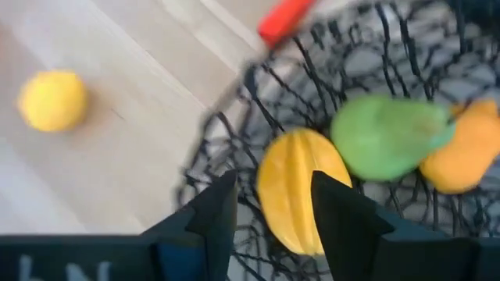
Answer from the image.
If you widened the canvas to add room next to the green pear @ (387, 134) on the side away from the yellow fruit @ (301, 187), which edge would you extend, left or right?
=> right
Of the green pear @ (387, 134) and the yellow fruit @ (301, 187), how many sit further right in the photo than the yellow fruit @ (301, 187): one or none?
=> one
If the items were numbered upward starting from the bottom of the picture, which of the green pear @ (387, 134) or the yellow fruit @ (301, 187) gets the larger number?
=> the green pear
